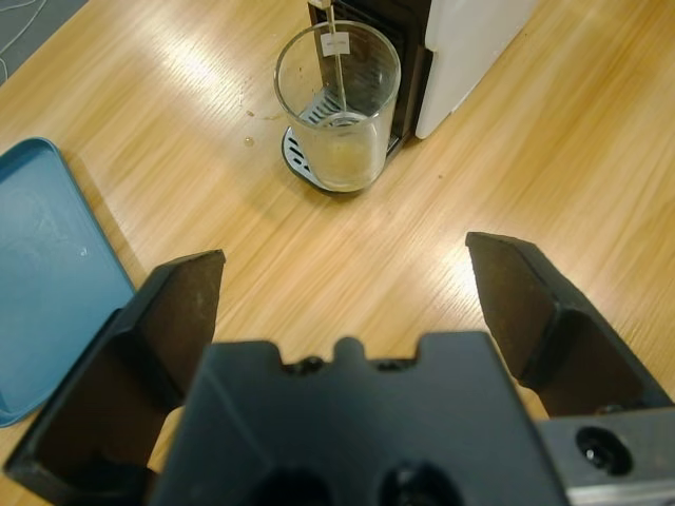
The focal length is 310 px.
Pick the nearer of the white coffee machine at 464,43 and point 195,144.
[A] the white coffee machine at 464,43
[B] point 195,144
A
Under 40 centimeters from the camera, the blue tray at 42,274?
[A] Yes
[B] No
A
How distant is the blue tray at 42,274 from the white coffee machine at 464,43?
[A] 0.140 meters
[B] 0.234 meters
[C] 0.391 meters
C
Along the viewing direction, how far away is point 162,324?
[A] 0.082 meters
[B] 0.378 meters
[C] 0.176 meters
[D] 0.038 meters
A
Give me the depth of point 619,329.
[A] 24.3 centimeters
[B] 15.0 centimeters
A
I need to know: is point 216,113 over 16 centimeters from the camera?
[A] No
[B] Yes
B
